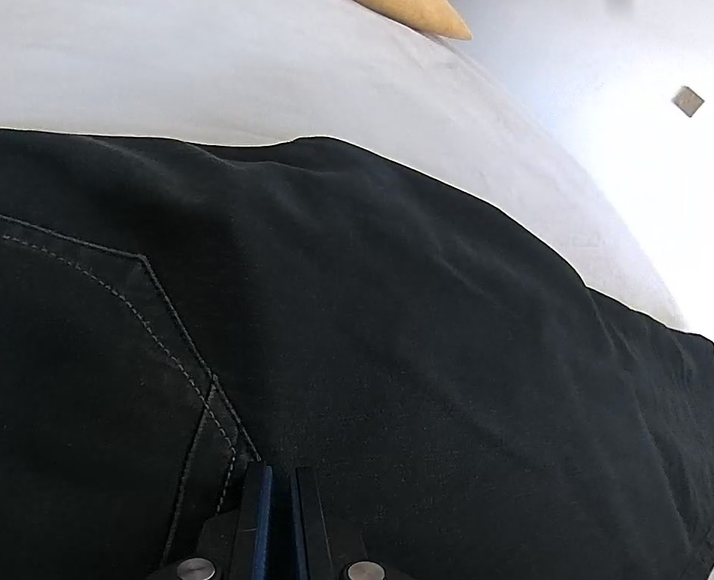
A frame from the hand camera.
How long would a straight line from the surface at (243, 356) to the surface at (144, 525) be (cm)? Looks like 6.2 centimetres.
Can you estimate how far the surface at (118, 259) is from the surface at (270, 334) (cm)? ~5.8 centimetres
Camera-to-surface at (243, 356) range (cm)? Looks like 14.2 centimetres.
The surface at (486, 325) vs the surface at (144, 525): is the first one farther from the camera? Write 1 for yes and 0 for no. 1
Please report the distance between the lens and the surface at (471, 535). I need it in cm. That's 15.2 centimetres.
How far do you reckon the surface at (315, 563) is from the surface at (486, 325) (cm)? Roughly 16.9 centimetres.
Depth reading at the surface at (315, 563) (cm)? The depth is 7.7 centimetres.
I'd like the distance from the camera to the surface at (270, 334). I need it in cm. It's about 15.1 centimetres away.
